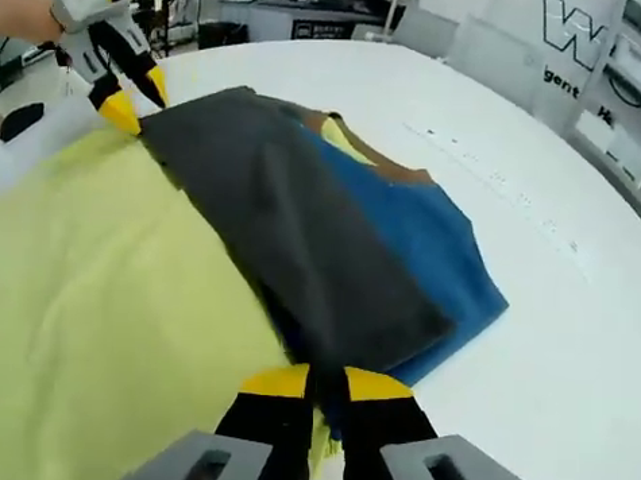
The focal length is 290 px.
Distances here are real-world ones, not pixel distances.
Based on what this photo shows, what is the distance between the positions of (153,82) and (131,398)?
0.272 metres

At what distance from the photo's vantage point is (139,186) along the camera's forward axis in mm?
186

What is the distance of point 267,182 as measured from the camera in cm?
19.9

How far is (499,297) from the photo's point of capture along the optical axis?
0.167m

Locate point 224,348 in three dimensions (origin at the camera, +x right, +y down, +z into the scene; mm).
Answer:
(-47, 53, 127)

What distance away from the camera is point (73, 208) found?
0.527 ft

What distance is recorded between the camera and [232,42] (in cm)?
188.8

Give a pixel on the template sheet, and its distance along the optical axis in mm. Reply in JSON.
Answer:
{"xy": [302, 223], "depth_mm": 180}

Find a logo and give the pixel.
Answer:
(579, 27)

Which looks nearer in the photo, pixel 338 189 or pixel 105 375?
pixel 105 375

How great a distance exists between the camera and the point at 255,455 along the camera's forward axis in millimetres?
52

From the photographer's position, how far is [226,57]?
43.3 centimetres

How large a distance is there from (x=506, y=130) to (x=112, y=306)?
1.986ft

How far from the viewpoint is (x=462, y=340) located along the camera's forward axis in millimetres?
142

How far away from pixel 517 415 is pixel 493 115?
0.554 metres

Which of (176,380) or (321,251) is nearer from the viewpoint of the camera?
(176,380)

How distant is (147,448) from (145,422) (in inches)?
0.52

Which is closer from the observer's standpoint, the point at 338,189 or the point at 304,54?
the point at 338,189

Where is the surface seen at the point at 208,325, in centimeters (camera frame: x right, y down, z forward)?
(-5.7, 4.4, 13.3)
